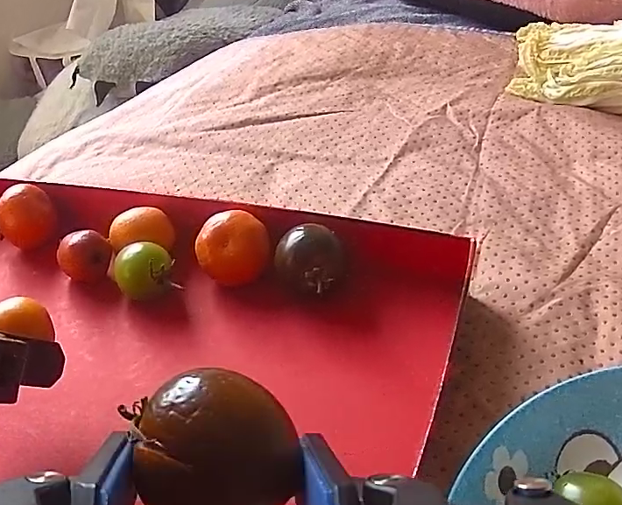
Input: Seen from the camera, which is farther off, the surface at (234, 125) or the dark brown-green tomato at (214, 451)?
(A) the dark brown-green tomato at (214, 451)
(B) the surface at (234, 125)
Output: B
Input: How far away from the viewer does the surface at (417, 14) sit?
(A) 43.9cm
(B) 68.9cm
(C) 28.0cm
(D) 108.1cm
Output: B
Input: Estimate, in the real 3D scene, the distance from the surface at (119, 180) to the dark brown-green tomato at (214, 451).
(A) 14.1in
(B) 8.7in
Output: A
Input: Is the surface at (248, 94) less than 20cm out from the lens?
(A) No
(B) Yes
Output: A
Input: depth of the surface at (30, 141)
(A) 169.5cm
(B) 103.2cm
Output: B
